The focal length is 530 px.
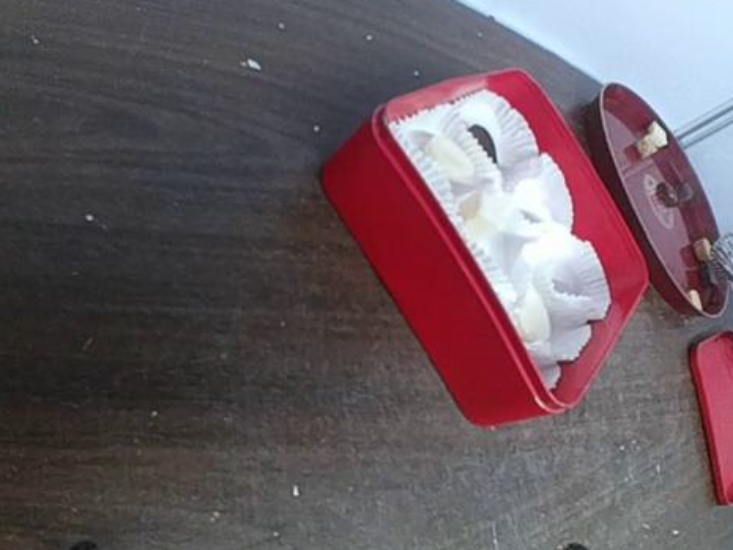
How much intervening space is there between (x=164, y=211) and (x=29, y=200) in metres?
0.064

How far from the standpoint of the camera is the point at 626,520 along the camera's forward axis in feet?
1.144

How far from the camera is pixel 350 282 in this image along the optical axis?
279 mm

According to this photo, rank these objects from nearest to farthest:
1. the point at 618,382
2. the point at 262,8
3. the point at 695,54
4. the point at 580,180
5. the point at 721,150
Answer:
the point at 262,8 < the point at 580,180 < the point at 618,382 < the point at 695,54 < the point at 721,150

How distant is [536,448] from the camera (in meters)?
0.315

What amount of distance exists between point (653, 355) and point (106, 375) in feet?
1.489

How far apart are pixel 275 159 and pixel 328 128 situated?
0.048 meters

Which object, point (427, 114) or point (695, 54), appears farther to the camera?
point (695, 54)

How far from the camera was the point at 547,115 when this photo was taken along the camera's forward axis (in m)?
0.367

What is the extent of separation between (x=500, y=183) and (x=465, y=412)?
0.153 m

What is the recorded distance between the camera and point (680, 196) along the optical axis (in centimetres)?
62.2

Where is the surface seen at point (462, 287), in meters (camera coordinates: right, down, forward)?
(0.046, 0.006, 0.254)

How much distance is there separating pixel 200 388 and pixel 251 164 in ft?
0.394

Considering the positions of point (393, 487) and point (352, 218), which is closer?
point (393, 487)

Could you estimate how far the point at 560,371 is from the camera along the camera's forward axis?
30.7 cm

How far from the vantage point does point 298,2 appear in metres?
0.341

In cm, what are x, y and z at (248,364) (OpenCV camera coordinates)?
(-5.3, 4.0, 23.0)

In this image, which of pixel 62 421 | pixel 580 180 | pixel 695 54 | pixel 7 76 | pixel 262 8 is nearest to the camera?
pixel 62 421

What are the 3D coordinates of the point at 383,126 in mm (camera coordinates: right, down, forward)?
(9, -72, 251)

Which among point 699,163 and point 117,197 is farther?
point 699,163

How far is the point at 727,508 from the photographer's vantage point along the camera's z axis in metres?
0.469

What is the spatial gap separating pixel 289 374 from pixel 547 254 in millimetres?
203

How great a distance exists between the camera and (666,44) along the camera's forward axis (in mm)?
594
